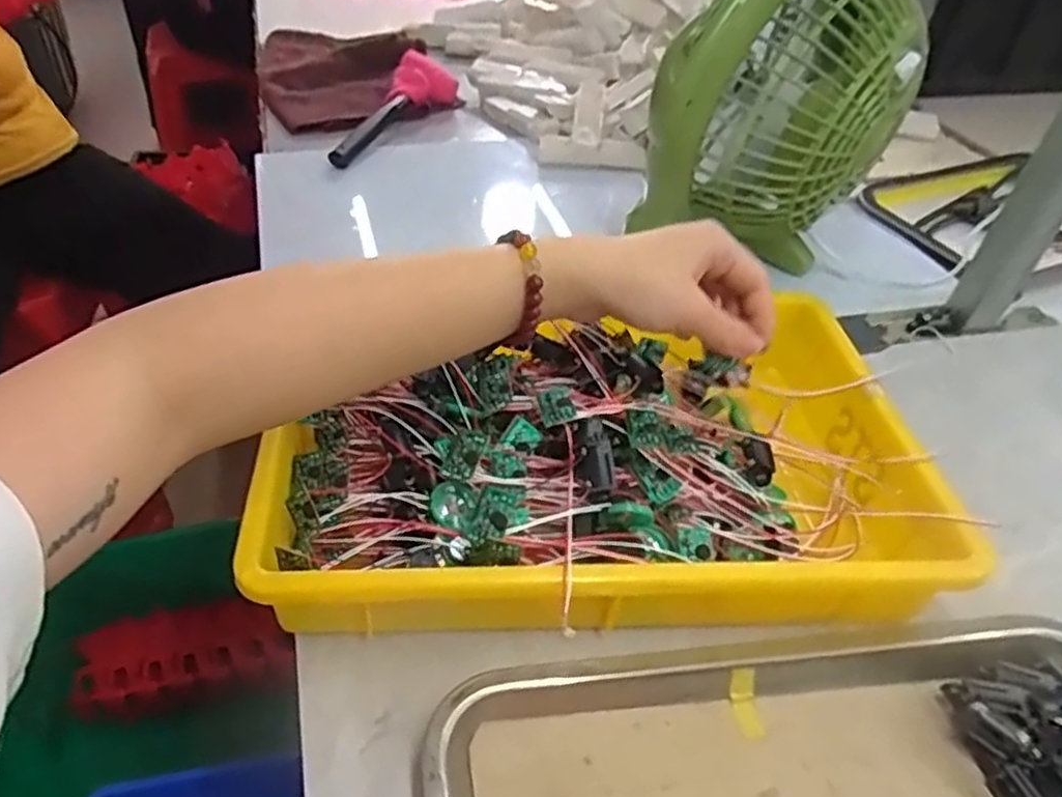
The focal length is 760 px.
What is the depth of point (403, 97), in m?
0.84
